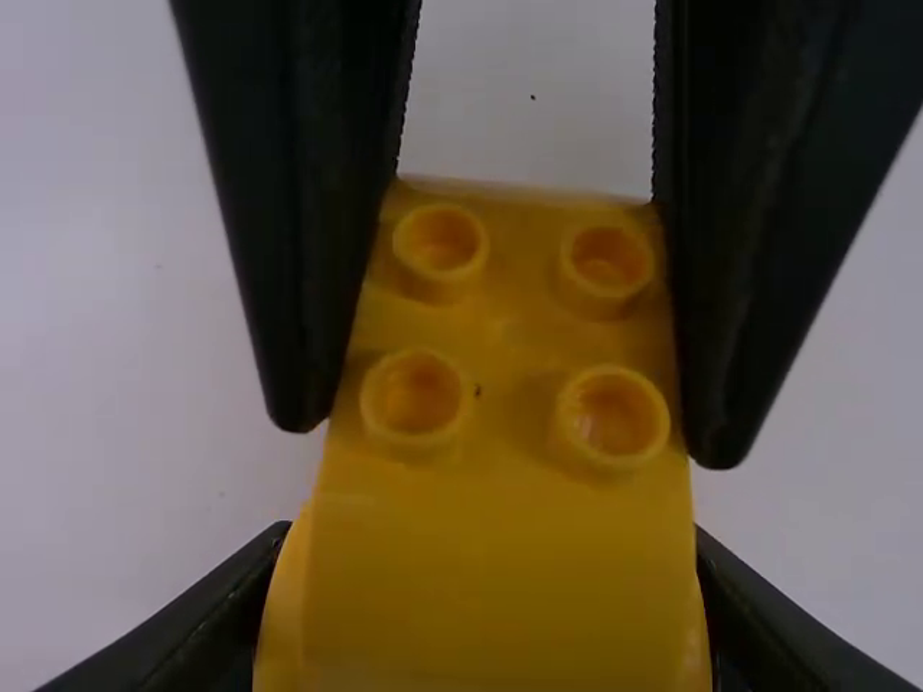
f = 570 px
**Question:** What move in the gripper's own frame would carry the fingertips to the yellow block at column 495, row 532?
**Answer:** That's 1 mm right, 36 mm up and 32 mm back.

